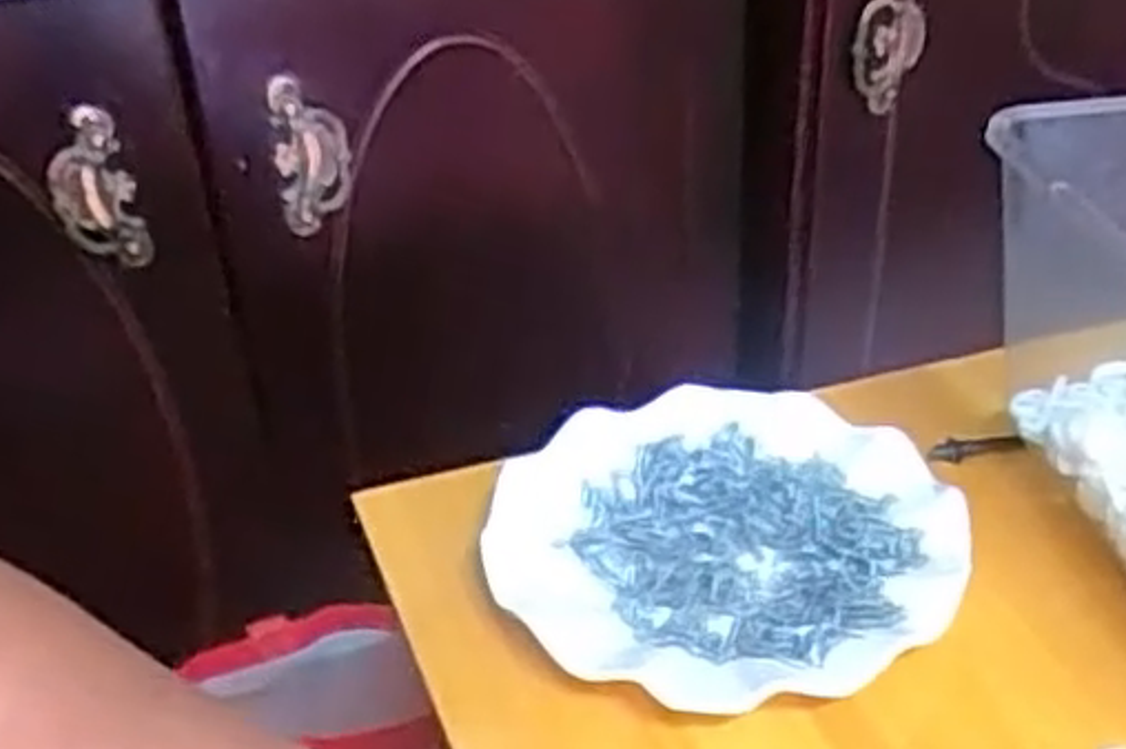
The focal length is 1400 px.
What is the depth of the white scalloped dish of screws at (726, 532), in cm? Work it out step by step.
Opposite edges: (479, 551), (973, 551)
Actual size ≈ 19.7 cm
Apparent size = 973 - 479 = 494 px
Distance from the camera = focal length × actual size / apparent size = 1400 × 19.7 / 494 = 55.8 cm
